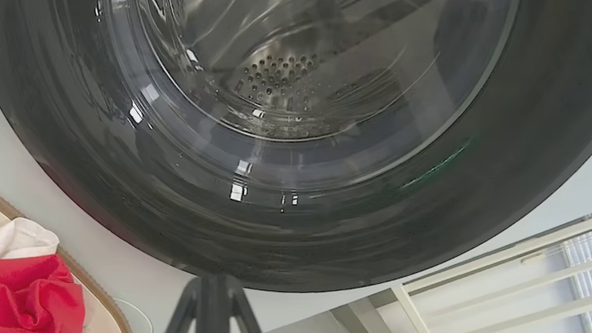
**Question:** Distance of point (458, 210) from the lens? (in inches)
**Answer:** Point (458, 210) sits about 16 inches away.

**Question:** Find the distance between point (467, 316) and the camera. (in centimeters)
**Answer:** Somewhere near 188 centimeters.

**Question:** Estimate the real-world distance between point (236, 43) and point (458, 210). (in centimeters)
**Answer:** They're about 25 centimeters apart.

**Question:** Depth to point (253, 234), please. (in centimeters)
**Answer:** Roughly 43 centimeters from the viewpoint.

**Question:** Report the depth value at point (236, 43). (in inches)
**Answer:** Depth: 16 inches.

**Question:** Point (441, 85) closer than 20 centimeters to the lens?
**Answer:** No

